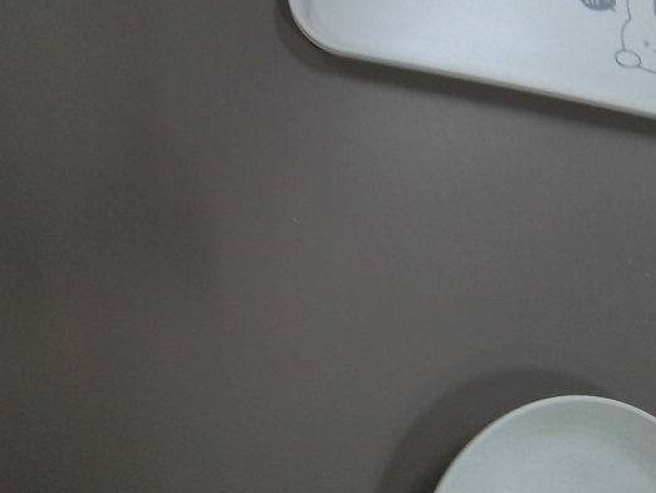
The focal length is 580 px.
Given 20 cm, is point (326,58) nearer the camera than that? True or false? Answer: False.
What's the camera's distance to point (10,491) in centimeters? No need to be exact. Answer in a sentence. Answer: It's roughly 29 cm from the lens.
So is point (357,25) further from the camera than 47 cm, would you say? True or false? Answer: False.
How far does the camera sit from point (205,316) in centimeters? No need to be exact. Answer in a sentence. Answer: The depth is 32 cm.
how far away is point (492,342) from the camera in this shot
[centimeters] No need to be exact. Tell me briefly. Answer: Somewhere near 34 cm.
